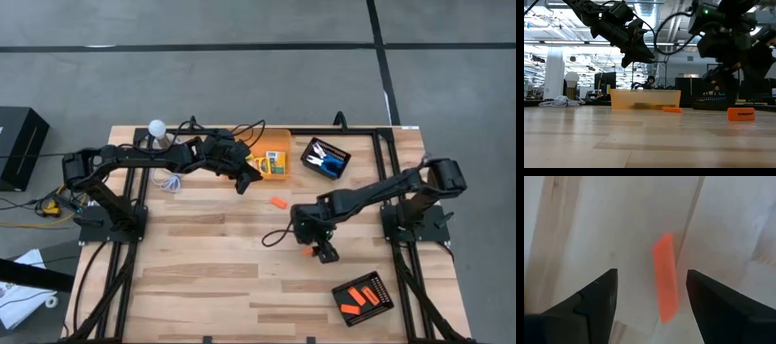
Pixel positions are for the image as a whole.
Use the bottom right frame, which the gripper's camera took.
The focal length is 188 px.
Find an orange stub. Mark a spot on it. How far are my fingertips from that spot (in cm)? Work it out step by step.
Where the fingertips would meet: at (652, 276), depth: about 10.9 cm
Orange stub: at (665, 278), depth: about 13.7 cm
Ahead = object depth - fingertip depth = 13.7 - 10.9 = 2.8 cm
Right of the fingertips: about 1.2 cm
Down from the fingertips: about 0.6 cm
Straight-line distance = sqrt(ahead^2 + right^2 + down^2) = sqrt(2.8^2 + 1.2^2 + 0.6^2) = 3.1 cm
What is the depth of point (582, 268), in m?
0.16
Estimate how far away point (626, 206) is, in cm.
14.3
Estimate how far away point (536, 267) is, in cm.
17.5
